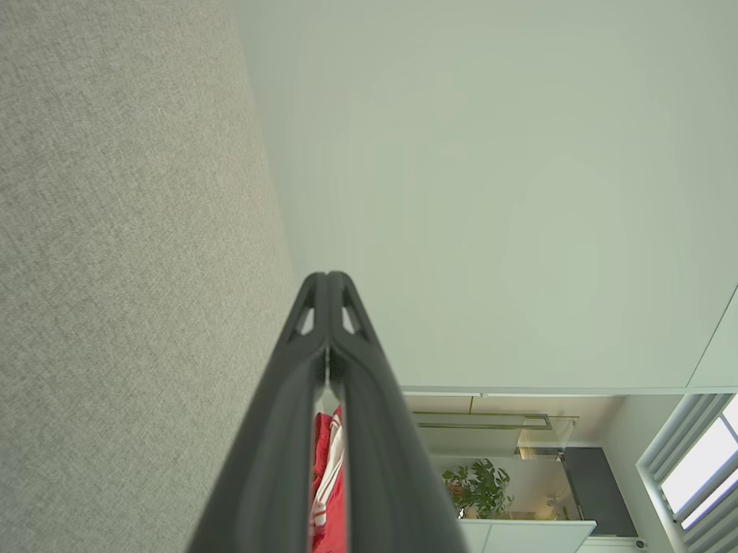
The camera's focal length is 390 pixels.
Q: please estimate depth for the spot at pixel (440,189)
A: That's 719 millimeters.
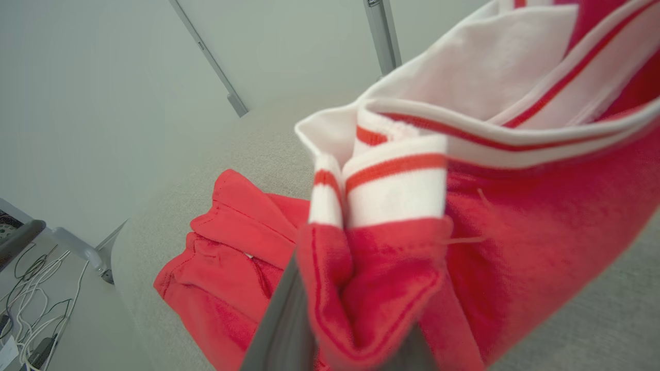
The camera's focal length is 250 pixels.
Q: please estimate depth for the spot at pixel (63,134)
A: That's 825 millimeters.
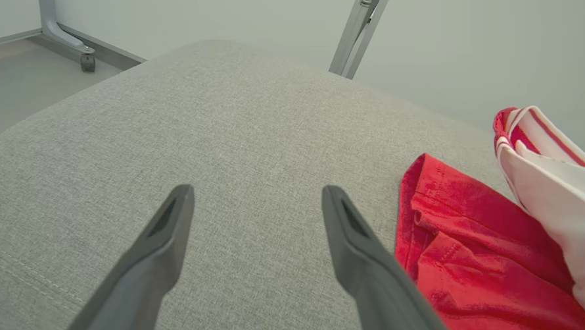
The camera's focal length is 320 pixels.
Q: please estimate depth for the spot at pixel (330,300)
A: That's 202 millimeters.
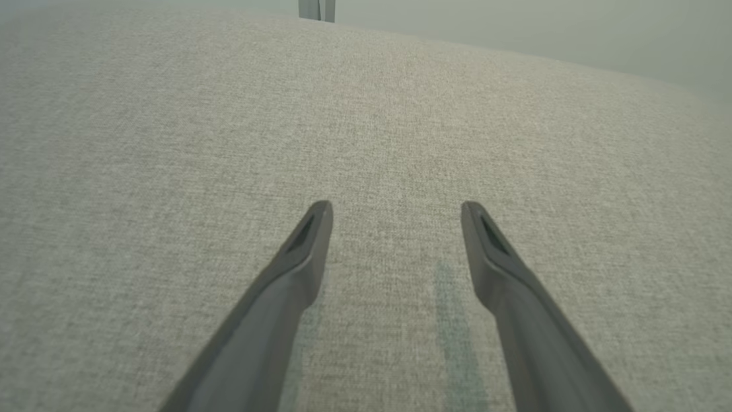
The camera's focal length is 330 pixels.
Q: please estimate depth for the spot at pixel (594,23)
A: That's 508 millimeters.
